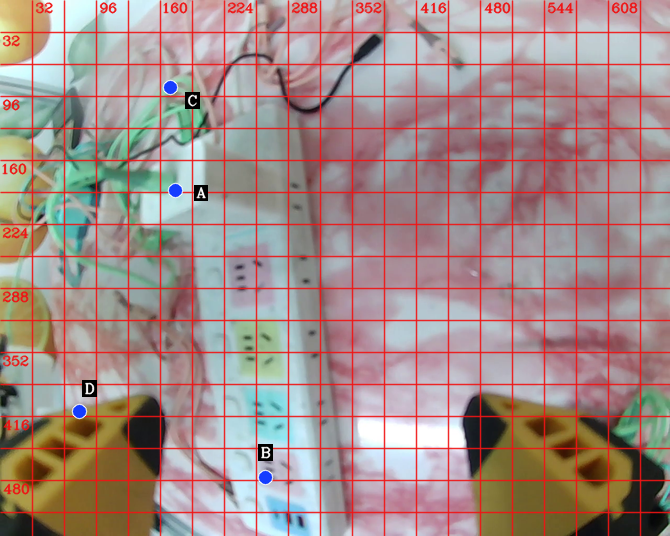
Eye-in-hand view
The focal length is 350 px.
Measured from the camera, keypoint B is 19.2 cm away.
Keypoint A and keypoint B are 18.3 cm apart.
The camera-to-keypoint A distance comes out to 14.9 cm.
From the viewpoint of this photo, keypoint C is 28.3 cm away.
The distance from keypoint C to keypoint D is 30.2 cm.
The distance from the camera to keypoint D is 6.9 cm.
